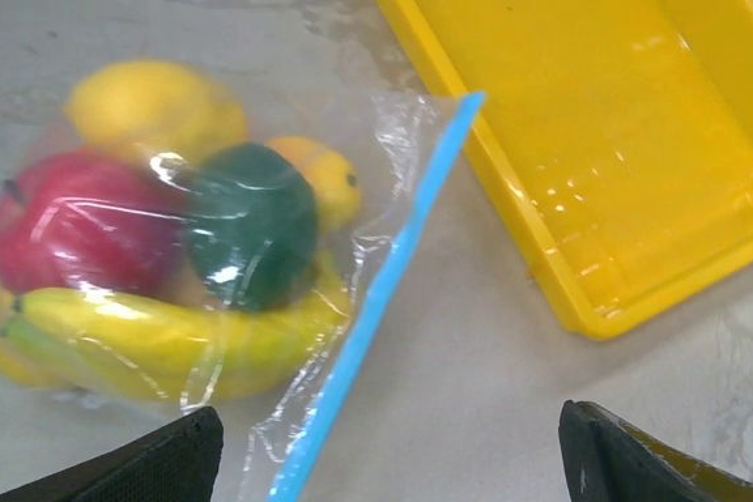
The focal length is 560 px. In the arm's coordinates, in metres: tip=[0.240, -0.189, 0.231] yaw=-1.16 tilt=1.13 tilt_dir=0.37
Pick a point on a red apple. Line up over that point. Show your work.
Red apple: at (84, 221)
Spot straight below the gripper: (377, 451)
Error right in the picture ~ -0.131 m
Error up in the picture ~ 0.087 m
Picture right, in the arm's axes = (cos(yaw), sin(yaw)) = (cos(-1.16), sin(-1.16)) = (0.399, -0.917)
Picture up, in the arm's axes = (-sin(yaw), cos(yaw)) = (0.917, 0.399)
Move = error right * picture right + error up * picture up = -0.131 * (0.399, -0.917) + 0.087 * (0.917, 0.399) = (0.028, 0.155) m
Goal = tip + move = (0.240, -0.189) + (0.028, 0.155) = (0.268, -0.034) m
Distance to move = sqrt(0.028**2 + 0.155**2) = 0.158 m
Already lined up (within 0.02 m)? 0.158 >= 0.02, so no
